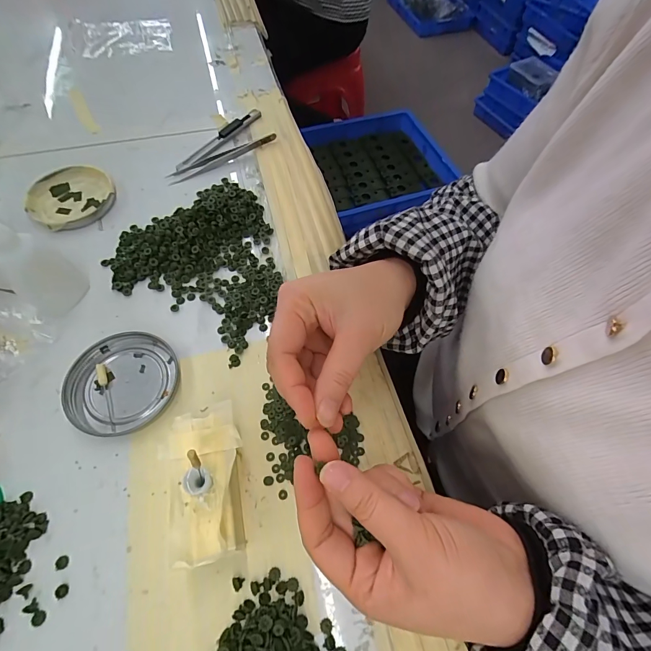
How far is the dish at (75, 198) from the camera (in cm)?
35.9
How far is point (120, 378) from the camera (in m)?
0.266
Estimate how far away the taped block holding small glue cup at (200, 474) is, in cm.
22.7
